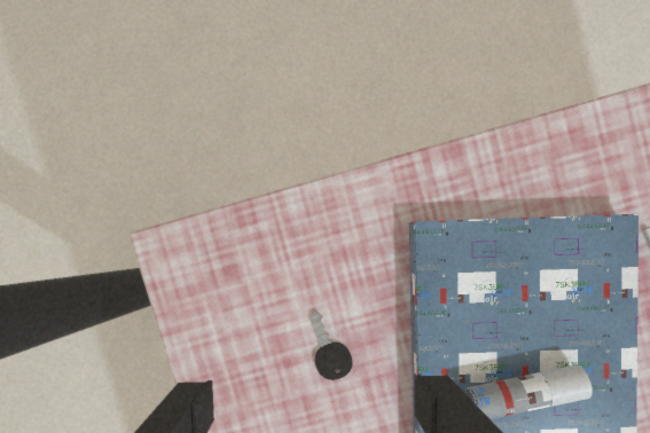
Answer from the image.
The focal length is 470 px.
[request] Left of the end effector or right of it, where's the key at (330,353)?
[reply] Right.
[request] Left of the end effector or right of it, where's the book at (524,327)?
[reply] Right.
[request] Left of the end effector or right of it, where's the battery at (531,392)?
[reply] Right.
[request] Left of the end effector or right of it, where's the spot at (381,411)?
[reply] Right.
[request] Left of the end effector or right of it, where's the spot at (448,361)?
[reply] Right.
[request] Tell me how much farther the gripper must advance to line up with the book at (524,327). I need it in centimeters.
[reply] Around 13.3 cm.
